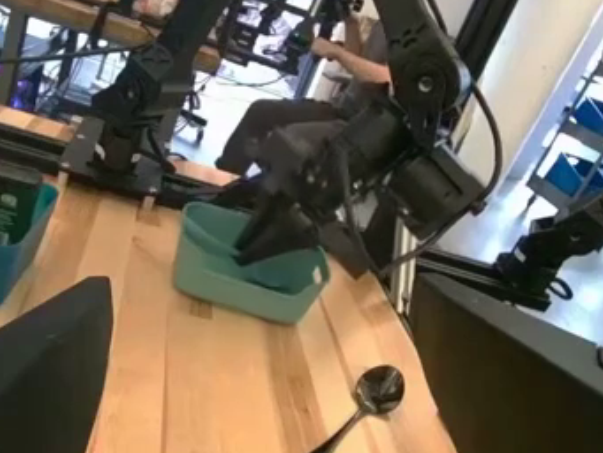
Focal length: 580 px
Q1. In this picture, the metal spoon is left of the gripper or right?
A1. Right.

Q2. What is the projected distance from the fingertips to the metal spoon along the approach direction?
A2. 318 millimetres.

